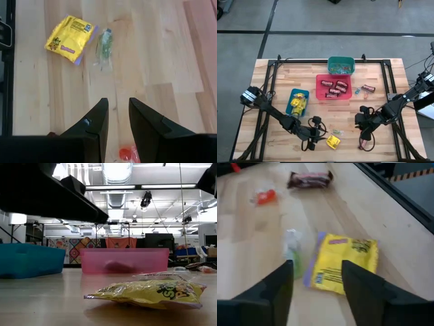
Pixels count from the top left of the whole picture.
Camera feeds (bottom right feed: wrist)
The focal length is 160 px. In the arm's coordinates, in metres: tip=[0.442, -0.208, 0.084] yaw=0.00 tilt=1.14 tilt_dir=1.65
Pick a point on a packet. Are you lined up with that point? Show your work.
Packet: at (336, 254)
Where the gripper would land, going straight down: (326, 310)
Error right in the image: about 0.018 m
Error up in the image: about 0.057 m
Image right, in the arm's axes = (cos(yaw), sin(yaw)) = (cos(0.00), sin(0.00)) = (1.000, 0.000)
Image up, in the arm's axes = (-sin(yaw), cos(yaw)) = (0.000, 1.000)
Move = error right * image right + error up * image up = 0.018 * (1.000, 0.000) + 0.057 * (0.000, 1.000) = (0.018, 0.057) m
Target = tip + move = (0.442, -0.208) + (0.018, 0.057) = (0.460, -0.151) m
Distance to move = sqrt(0.018^2 + 0.057^2) = 0.060 m
Lined up (within 0.02 m)? 0.060 >= 0.02, so no
